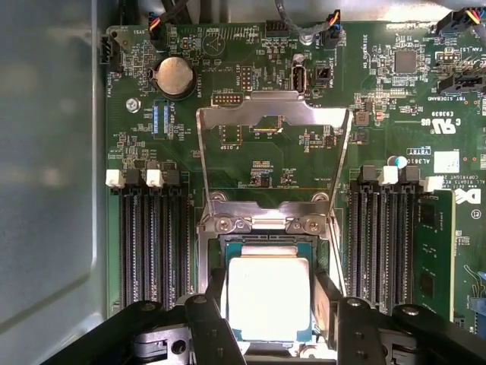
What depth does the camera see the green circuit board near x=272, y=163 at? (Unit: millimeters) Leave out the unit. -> 161
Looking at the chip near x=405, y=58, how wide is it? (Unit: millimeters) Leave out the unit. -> 11
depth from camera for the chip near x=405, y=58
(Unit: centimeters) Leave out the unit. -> 15.7
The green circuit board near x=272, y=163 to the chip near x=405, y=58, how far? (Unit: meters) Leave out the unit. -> 0.090
